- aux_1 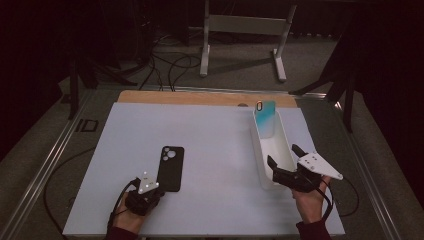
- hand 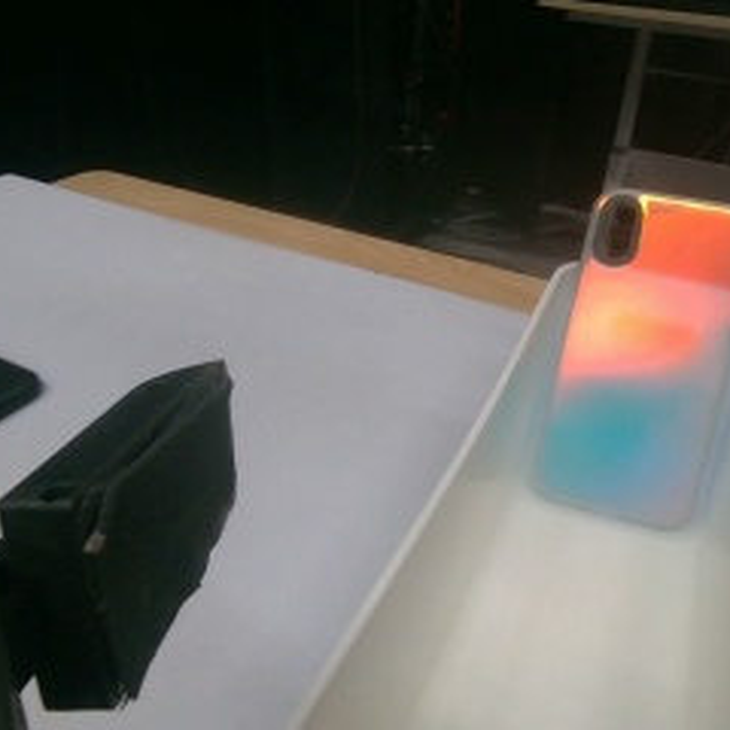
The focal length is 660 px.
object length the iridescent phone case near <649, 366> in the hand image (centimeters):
14.4
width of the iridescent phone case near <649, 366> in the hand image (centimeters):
7.0
